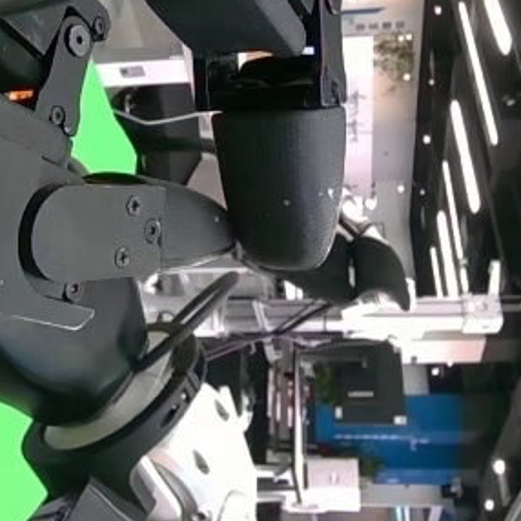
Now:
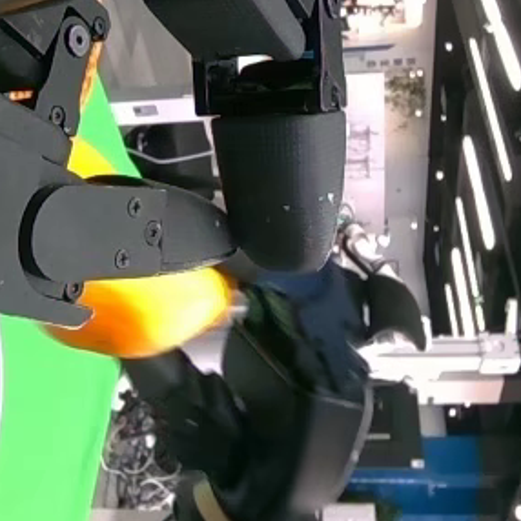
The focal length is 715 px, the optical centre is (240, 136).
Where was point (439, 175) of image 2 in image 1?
[426, 139]
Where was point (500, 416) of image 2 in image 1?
[481, 374]
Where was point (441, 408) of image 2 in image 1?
[424, 367]
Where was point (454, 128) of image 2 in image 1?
[442, 92]
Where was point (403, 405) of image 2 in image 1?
[387, 364]
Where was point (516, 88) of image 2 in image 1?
[504, 52]
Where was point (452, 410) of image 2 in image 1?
[435, 369]
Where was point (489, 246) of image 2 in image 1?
[474, 209]
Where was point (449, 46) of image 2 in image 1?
[438, 10]
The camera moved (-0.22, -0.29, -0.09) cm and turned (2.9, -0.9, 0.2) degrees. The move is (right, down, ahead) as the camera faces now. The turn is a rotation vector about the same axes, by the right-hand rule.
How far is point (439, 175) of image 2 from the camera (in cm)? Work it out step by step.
Same point in image 1: (426, 139)
Lens distortion: small
With the camera's turn undone = (426, 139) rotated by (-2.9, 0.9, -0.2) degrees = (438, 175)
Disparity in x = 438 - 439 = -1 px, too small to triangulate
Estimated depth ≈ 614.2 cm
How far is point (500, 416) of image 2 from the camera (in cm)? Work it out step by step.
Same point in image 1: (481, 374)
Lens distortion: small
With the camera's turn undone = (481, 374) rotated by (-2.9, 0.9, -0.2) degrees = (499, 415)
Disparity in x = 499 - 500 = -1 px, too small to triangulate
Estimated depth ≈ 620.7 cm
